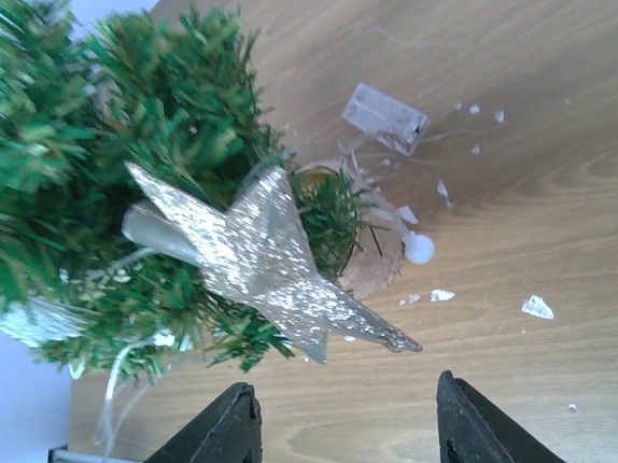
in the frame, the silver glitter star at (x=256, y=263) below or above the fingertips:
Above.
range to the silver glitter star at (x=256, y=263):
12.3 cm.
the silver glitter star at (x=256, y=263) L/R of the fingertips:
Left.
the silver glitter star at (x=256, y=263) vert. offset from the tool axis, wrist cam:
Up 1.6 cm.
